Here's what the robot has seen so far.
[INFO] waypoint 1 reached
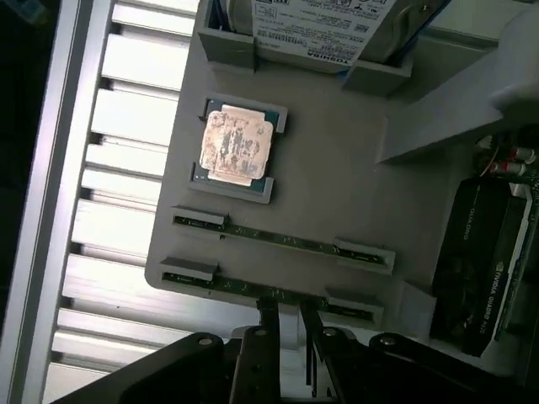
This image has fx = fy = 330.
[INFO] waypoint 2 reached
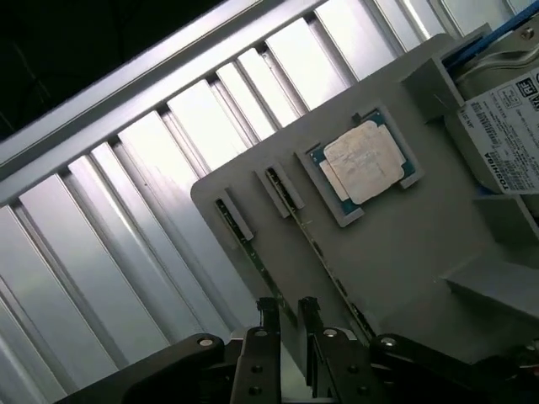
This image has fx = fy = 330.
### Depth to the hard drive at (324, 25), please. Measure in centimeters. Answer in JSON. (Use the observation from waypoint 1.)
{"value_cm": 16.5}

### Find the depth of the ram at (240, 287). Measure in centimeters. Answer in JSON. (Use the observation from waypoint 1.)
{"value_cm": 21.8}

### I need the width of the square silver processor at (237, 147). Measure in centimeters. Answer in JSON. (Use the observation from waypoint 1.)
{"value_cm": 4.3}

